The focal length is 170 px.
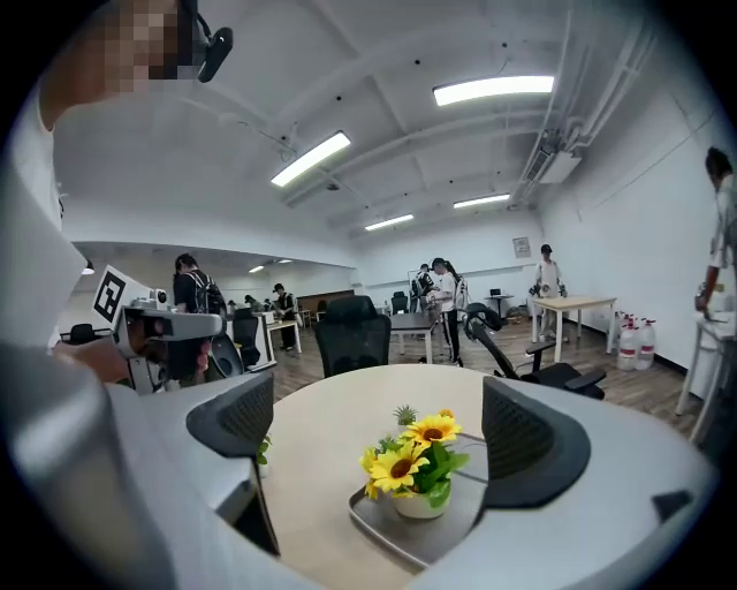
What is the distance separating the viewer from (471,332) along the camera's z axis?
3.041 ft

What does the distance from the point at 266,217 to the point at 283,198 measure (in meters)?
0.68

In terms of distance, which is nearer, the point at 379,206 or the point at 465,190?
the point at 465,190

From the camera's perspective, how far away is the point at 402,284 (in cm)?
579.7

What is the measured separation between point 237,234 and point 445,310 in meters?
3.79

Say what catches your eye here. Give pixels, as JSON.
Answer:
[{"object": "flower", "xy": [416, 467]}]

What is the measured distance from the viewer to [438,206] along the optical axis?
458.7 centimetres

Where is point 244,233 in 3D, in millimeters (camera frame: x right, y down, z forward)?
(-2426, -1163, 2819)

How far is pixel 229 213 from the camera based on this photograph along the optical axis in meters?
2.54

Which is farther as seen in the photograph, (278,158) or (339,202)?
(339,202)

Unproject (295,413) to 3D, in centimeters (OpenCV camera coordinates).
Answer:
(-28.7, 45.7, 55.6)

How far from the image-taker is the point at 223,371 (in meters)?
1.27

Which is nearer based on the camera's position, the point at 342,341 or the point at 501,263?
the point at 342,341

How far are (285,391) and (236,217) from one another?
3192 millimetres

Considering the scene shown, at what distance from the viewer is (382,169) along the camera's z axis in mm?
3158

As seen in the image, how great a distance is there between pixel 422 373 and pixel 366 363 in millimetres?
447

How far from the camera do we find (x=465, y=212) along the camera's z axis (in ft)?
14.85

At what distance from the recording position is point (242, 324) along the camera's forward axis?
2299 millimetres
